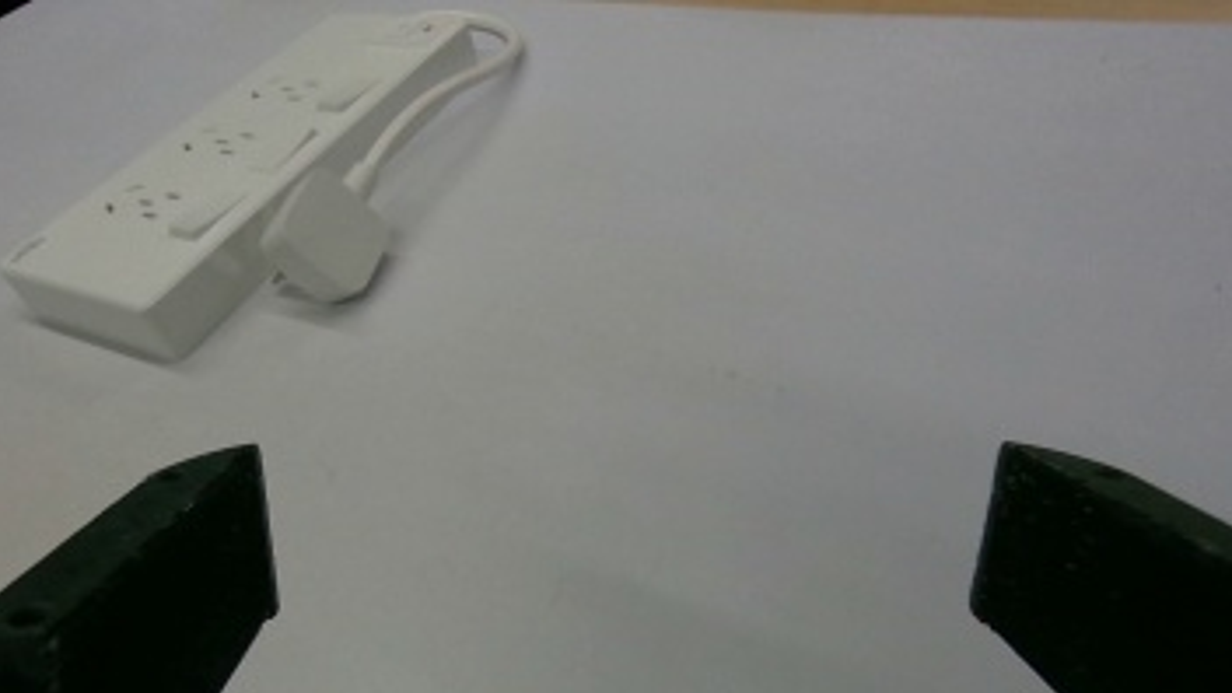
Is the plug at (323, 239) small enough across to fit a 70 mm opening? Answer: yes
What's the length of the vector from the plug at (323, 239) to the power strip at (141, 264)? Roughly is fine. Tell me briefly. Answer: approx 67 mm
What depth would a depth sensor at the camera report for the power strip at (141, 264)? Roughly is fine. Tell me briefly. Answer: Roughly 264 mm.
